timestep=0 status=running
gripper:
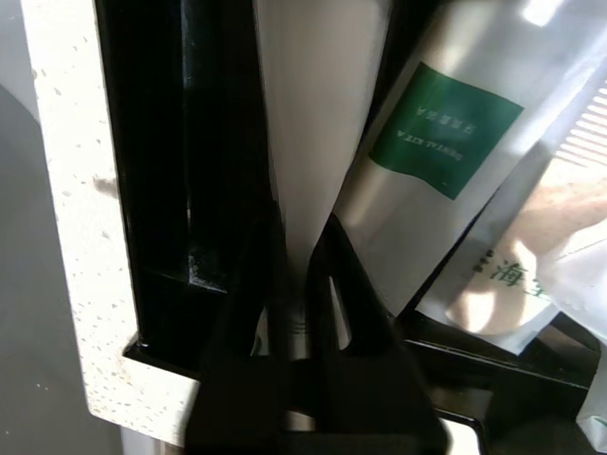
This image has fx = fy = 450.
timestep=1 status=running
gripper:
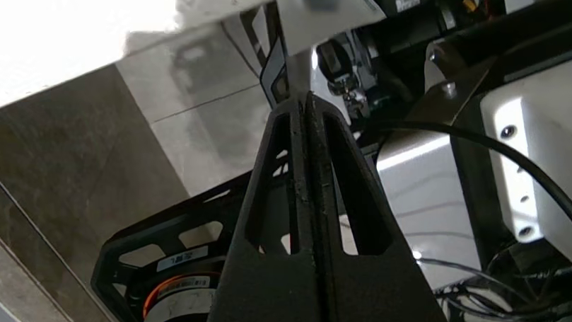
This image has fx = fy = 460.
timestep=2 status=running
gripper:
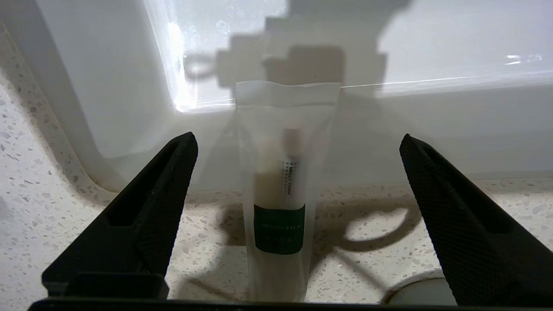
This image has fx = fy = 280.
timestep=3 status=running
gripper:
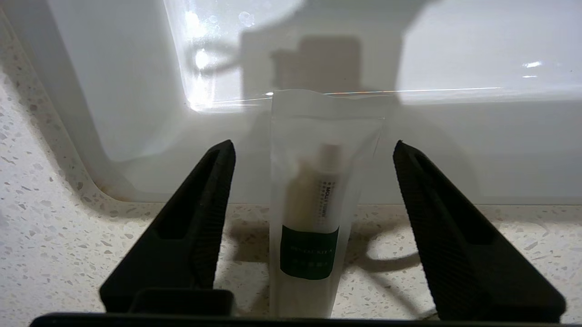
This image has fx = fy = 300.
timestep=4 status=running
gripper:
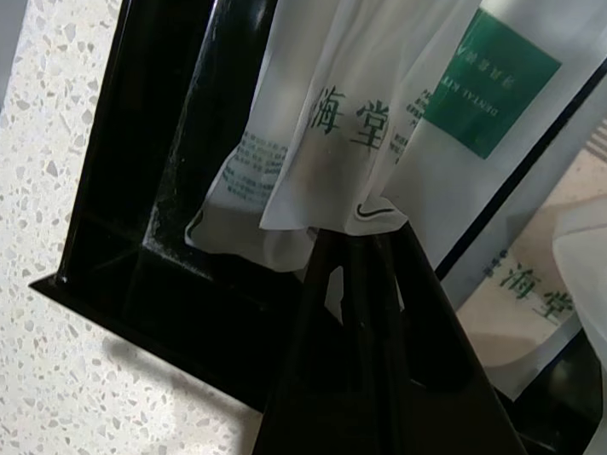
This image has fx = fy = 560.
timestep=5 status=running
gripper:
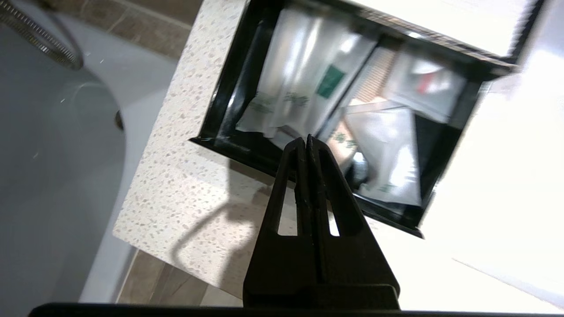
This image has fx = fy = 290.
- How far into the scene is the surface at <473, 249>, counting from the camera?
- 0.276 m.
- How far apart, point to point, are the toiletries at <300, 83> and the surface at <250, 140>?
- 0.072 m.
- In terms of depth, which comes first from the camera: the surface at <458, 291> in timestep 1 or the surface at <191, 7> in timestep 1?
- The surface at <191, 7> in timestep 1.
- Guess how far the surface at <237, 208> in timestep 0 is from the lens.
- 0.164 m.
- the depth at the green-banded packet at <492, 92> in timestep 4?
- 0.135 m.
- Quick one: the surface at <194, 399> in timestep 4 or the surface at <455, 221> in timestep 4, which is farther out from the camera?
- The surface at <194, 399> in timestep 4.
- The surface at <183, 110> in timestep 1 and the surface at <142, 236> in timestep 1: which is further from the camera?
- The surface at <183, 110> in timestep 1.
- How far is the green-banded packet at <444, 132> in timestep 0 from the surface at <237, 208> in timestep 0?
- 0.076 m.
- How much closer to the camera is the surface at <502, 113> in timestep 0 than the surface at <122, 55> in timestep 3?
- 0.043 m.
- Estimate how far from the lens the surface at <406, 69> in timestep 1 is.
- 0.881 m.
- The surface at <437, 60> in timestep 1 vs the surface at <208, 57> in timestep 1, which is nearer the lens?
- The surface at <437, 60> in timestep 1.
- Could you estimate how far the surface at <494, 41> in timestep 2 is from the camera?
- 0.218 m.
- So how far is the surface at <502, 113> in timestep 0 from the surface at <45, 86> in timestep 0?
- 0.161 m.
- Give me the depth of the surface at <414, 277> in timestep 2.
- 0.171 m.
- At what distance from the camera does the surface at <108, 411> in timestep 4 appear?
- 0.218 m.
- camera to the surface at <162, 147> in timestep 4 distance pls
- 0.173 m.
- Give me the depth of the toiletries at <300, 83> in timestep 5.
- 0.264 m.
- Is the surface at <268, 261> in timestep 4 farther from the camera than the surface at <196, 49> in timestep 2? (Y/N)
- N.
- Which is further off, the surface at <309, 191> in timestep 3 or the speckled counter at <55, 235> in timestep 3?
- The speckled counter at <55, 235> in timestep 3.
